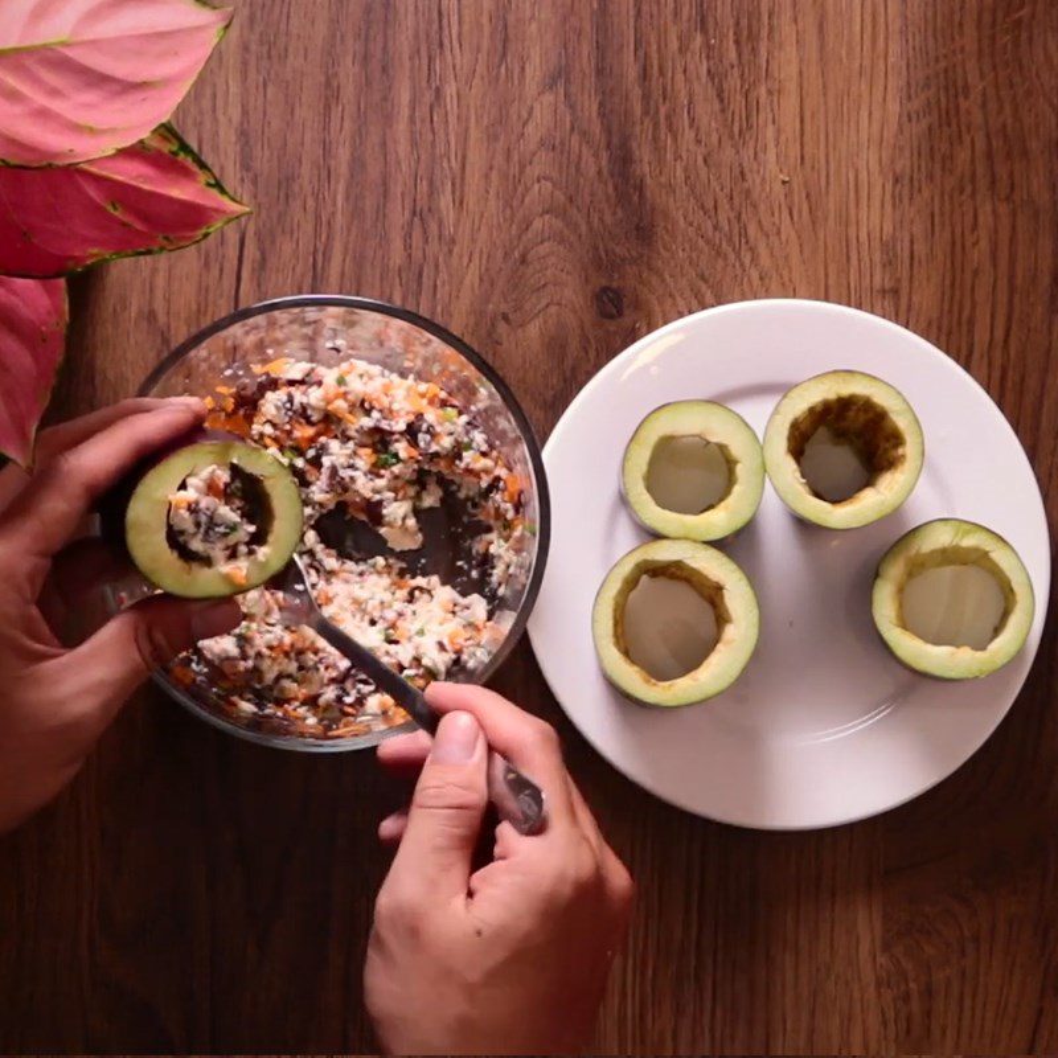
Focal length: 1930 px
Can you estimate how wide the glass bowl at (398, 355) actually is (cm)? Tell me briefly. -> The glass bowl at (398, 355) measures 19.9 cm across.
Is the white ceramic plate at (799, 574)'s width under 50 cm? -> yes
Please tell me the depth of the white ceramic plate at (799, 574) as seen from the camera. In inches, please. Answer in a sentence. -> The depth of the white ceramic plate at (799, 574) is 35.5 in.
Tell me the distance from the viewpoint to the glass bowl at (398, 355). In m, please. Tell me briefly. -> The depth of the glass bowl at (398, 355) is 0.888 m.
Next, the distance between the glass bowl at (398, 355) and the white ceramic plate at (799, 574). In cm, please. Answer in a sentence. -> The white ceramic plate at (799, 574) lies at a distance from the glass bowl at (398, 355) of about 21.2 cm.
